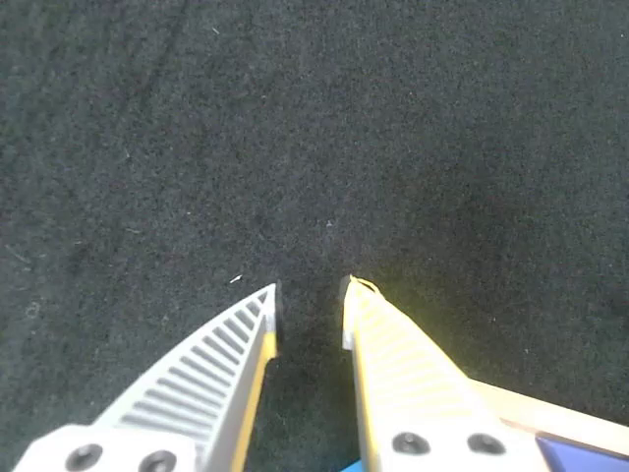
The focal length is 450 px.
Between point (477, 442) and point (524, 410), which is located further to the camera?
point (524, 410)

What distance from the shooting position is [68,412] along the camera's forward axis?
5.65 inches

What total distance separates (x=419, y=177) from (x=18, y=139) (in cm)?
14.7

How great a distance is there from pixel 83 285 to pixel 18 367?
3.1cm

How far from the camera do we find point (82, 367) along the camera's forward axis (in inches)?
5.76

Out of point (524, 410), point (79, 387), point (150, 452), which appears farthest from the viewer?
point (524, 410)

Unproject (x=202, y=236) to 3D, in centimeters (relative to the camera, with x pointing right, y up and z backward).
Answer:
(-3.6, -0.2, -16.0)

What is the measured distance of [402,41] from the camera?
0.187 meters

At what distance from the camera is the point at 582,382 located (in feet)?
0.595

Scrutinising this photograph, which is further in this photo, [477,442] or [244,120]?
[244,120]

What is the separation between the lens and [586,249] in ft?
0.625

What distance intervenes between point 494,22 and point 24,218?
8.03 inches

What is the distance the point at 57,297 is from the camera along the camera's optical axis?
14.8cm

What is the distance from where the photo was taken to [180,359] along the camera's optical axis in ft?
0.318

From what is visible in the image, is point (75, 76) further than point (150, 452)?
Yes

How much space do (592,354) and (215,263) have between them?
0.514ft

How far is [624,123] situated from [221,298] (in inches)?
7.71

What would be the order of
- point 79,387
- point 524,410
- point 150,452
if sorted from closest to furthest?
point 150,452 → point 79,387 → point 524,410

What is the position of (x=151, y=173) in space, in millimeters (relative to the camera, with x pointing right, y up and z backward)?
(-54, 20, -160)

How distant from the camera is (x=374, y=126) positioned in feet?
0.589

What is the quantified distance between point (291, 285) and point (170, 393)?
0.080 metres

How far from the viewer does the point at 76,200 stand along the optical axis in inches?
6.05

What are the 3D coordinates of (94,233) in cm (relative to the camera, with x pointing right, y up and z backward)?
(-7.1, -0.1, -15.3)
